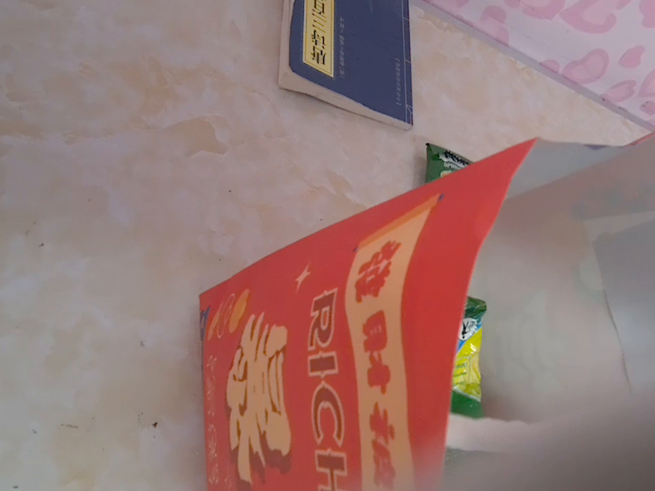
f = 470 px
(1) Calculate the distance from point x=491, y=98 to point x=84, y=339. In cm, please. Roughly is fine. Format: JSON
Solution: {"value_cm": 45}
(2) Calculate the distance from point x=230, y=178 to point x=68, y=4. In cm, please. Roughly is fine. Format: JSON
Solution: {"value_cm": 15}
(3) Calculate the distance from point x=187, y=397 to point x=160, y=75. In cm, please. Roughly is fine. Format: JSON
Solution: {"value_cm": 22}
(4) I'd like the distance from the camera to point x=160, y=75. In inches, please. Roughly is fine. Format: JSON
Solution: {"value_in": 15}
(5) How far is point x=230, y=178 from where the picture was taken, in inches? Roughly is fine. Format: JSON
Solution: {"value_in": 15}
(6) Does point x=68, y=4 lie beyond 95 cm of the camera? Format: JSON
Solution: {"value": false}
